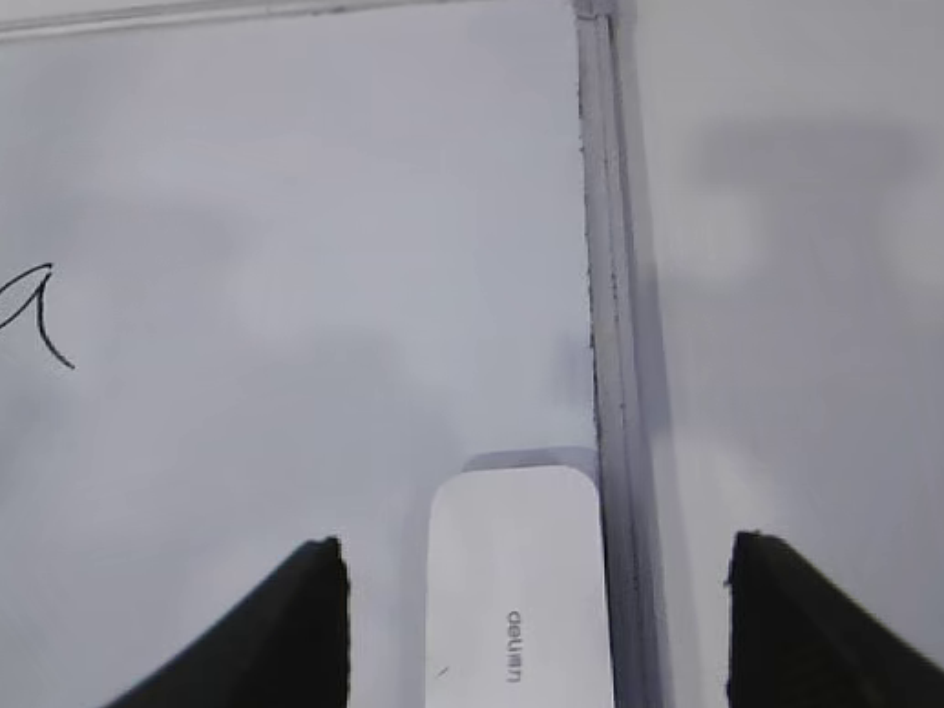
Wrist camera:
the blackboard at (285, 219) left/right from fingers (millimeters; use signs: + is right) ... -113
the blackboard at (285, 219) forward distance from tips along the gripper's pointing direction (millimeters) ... 331
